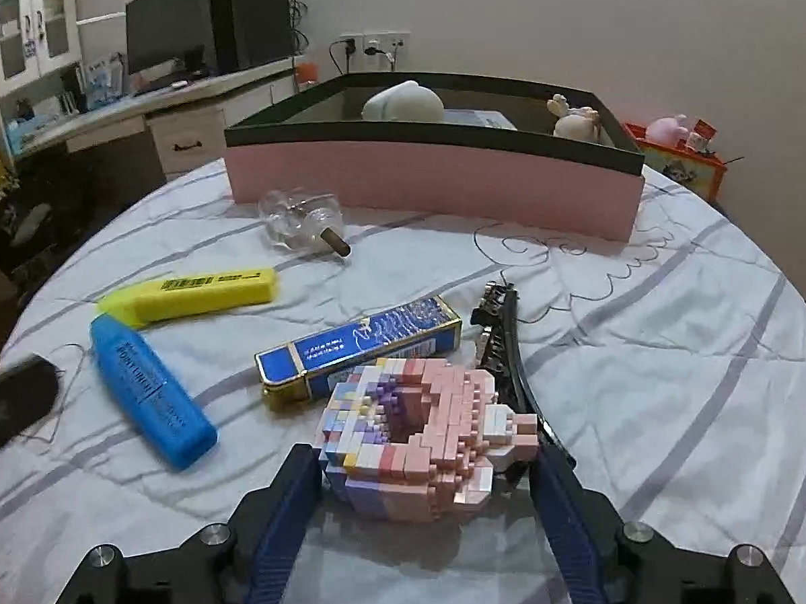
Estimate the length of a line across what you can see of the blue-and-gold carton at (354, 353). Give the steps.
True size ≈ 7.7 cm
Edges: (262, 384), (459, 318)
Apparent size = √((459 − 262)² + (384 − 318)²) = 208 px
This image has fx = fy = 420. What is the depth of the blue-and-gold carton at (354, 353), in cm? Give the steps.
Depth = focal length × true size ÷ apparent size = 420 × 7.7 ÷ 208 = 15.5 cm
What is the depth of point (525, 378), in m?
0.145
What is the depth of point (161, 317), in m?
0.173
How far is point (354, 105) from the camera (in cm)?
40.0
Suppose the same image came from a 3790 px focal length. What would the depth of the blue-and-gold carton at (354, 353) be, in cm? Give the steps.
Depth = focal length × true size ÷ apparent size = 3790 × 7.7 ÷ 208 = 140.3 cm
